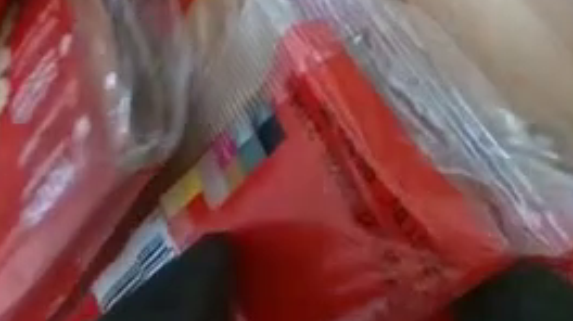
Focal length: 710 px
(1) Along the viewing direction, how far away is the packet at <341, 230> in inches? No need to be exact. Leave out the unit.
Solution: 4
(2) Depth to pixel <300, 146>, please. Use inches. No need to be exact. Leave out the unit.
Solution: 4
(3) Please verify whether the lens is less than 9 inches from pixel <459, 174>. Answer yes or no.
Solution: yes
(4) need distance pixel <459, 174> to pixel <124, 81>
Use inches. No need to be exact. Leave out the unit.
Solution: 2
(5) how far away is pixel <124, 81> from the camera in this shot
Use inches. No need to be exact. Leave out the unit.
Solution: 4
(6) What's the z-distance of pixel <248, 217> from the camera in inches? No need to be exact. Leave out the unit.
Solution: 4
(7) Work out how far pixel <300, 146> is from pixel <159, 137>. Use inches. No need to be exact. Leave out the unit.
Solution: 1
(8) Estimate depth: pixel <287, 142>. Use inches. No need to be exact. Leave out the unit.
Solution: 4
